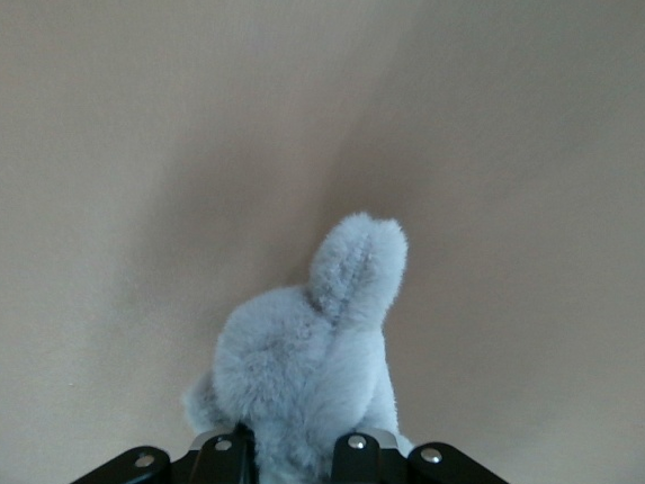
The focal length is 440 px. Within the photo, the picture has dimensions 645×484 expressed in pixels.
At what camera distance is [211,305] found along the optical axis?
9.72 inches

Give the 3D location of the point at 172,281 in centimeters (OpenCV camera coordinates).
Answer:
(-8.3, 2.2, 24.1)

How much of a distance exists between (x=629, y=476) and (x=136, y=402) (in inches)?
13.51

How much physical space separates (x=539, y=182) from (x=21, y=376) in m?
0.317

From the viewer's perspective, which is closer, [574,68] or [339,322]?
[339,322]

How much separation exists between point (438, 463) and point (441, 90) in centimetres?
16.1

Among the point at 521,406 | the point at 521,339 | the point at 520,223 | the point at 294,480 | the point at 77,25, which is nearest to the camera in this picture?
the point at 294,480

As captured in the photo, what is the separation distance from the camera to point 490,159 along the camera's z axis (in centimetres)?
21.5

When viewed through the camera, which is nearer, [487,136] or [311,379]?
[311,379]

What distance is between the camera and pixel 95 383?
0.872 ft

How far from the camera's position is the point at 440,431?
0.284m

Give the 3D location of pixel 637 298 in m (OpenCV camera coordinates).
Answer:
(0.182, 0.033, 0.246)

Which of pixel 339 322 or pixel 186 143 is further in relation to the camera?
pixel 186 143

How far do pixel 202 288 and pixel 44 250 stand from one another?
8.5 cm

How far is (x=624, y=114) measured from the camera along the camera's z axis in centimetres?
20.6

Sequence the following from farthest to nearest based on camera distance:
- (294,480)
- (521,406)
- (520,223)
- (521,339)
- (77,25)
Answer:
1. (521,406)
2. (521,339)
3. (520,223)
4. (77,25)
5. (294,480)

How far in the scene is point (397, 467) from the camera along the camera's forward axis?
11.1 centimetres

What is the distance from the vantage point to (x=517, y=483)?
304 millimetres

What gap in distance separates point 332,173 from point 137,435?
213 mm

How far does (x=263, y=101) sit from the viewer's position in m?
0.205

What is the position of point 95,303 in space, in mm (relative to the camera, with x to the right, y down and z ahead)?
(-128, 35, 245)

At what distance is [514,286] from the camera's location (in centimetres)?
24.3

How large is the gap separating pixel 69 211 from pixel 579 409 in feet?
1.075
